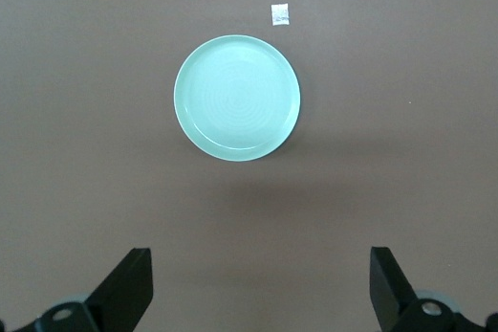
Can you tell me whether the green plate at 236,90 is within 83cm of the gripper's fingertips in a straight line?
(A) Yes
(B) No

A

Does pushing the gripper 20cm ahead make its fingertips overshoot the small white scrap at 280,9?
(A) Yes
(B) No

B

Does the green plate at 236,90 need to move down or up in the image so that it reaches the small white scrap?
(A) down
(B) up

B

